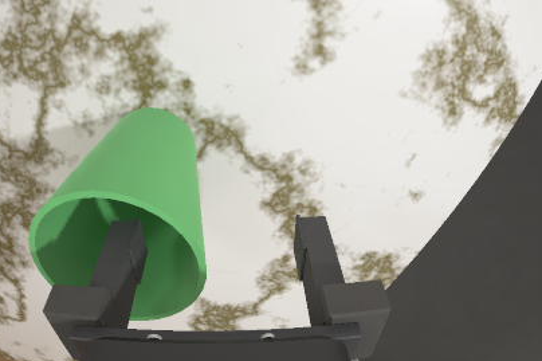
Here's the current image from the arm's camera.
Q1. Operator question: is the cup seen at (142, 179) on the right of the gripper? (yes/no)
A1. no

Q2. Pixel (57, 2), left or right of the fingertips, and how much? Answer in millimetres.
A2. Around 93 mm to the left.

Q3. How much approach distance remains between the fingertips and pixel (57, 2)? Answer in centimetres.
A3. 8.3 cm.

